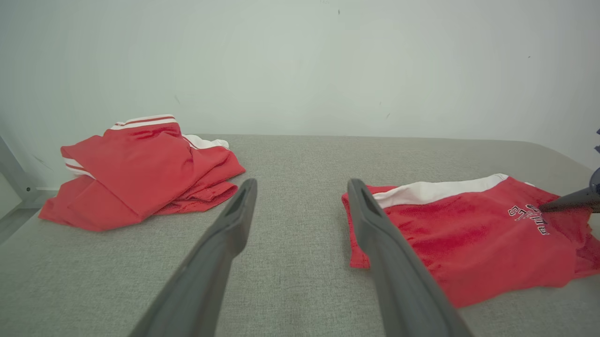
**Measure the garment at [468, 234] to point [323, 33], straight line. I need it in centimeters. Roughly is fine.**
I'd say 49 cm.

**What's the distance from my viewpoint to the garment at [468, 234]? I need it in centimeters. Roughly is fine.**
Around 24 cm.

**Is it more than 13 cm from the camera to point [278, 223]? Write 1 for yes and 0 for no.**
1

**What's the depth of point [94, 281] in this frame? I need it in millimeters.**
I'd estimate 197 mm.

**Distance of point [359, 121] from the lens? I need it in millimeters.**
It's 646 mm away.

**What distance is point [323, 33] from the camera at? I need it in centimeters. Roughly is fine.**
52 cm, roughly.

